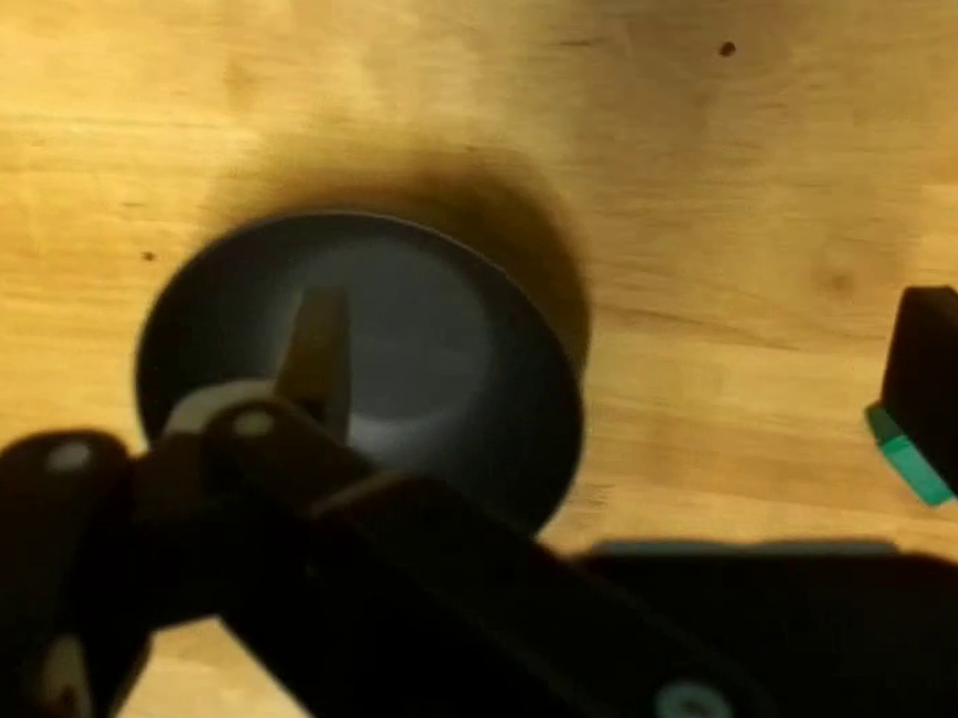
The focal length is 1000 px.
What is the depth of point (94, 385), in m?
0.477
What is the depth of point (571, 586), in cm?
8.0
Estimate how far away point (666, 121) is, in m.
0.385
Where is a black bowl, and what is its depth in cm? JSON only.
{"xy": [468, 412], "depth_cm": 43.9}
